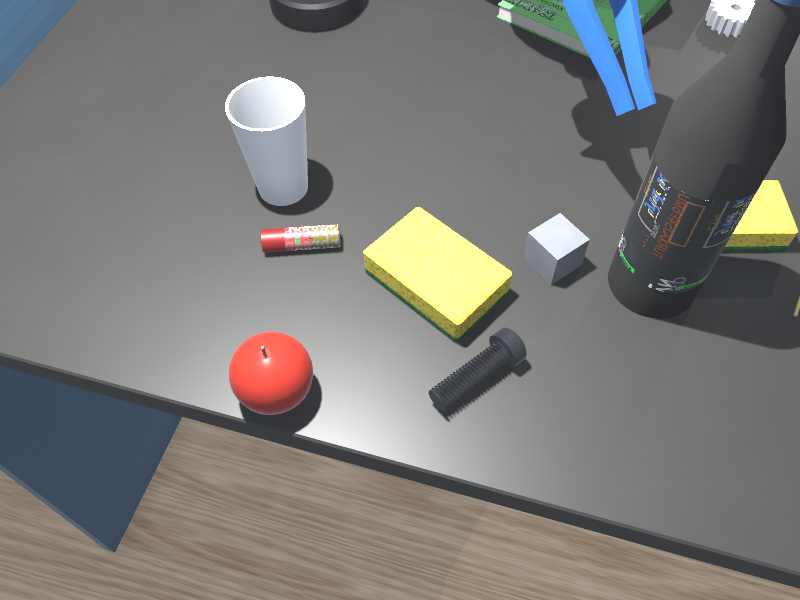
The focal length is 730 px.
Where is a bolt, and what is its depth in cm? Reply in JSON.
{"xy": [480, 367], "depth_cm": 57.2}
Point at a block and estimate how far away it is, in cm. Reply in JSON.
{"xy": [555, 248], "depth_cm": 61.8}
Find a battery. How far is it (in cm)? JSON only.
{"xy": [300, 238], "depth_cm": 65.2}
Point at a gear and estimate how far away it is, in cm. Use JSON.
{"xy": [729, 15], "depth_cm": 81.9}
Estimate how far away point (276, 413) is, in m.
0.555
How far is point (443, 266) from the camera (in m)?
0.617
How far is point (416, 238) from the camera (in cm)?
63.4
